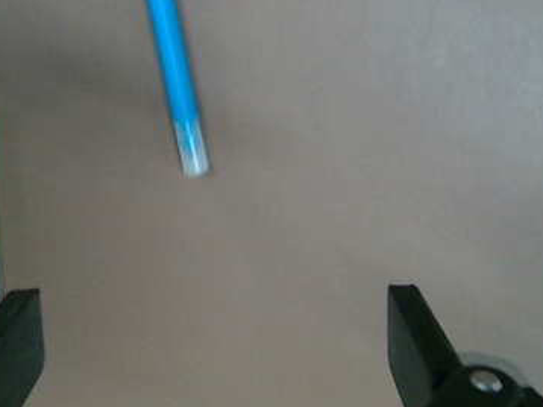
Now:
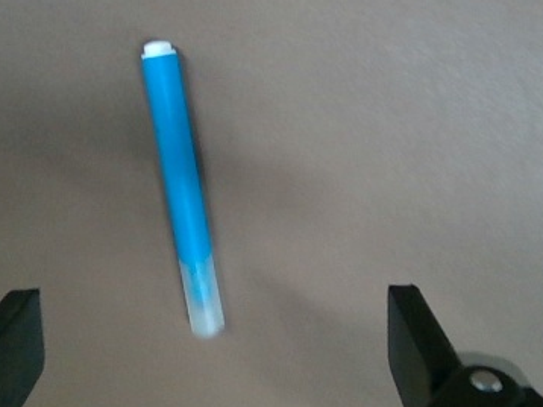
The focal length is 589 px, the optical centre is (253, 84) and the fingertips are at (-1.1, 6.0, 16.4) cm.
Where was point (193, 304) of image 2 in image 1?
[184, 151]
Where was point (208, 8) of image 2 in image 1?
out of view
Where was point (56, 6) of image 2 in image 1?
out of view
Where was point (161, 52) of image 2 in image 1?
out of view
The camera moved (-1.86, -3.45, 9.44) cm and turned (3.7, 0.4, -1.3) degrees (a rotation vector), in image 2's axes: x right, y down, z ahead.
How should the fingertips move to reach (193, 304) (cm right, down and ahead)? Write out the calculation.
Match in image 1: (184, 151)
Lens distortion: small
Without the rotation = (184, 151) rotated by (-3.7, -0.4, 1.3) degrees = (177, 188)
Shift in y = 188 - 304 = -116 px
Pixels from centre = 188 - 84 = 104 px
Depth = (focal length · move down - pixels from centre · move ahead) / shift = (589 · (-3.45) - 104 · 9.44) / (-116) = (-2032.05 - 981.76) / (-116) = -3013.81 / (-116) = 26.0 cm
Right of the camera = (x - centre x) · depth / focal length = (193 - 253) · 26.0 / 589 = -2.6 cm
Down from the camera = (y - centre y) · depth / focal length = (304 - 84) · 26.0 / 589 = 9.7 cm
From the fingertips = (right, down, depth) - fingertips = (-2.6, 9.7, 26.0) - (-1.1, 6.0, 16.4) = (-1.5, 3.7, 9.6) cm
If I closed now, would that point be between the fingertips? no
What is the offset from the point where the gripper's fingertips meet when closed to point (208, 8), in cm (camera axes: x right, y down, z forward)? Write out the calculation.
Match in image 1: out of view, so can't triangulate
Estimated depth ≈ 26.2 cm
Right of the camera = (x - centre x) · depth / focal length = (208 - 253) · 26.2 / 589 = -2.0 cm
Down from the camera = (y - centre y) · depth / focal length = (8 - 84) · 26.2 / 589 = -3.4 cm
From the fingertips = (right, down, depth) - fingertips = (-2.0, -3.4, 26.2) - (-1.1, 6.0, 16.4) = (-0.9, -9.4, 9.8) cm
If I closed now, would that point be between the fingertips? no
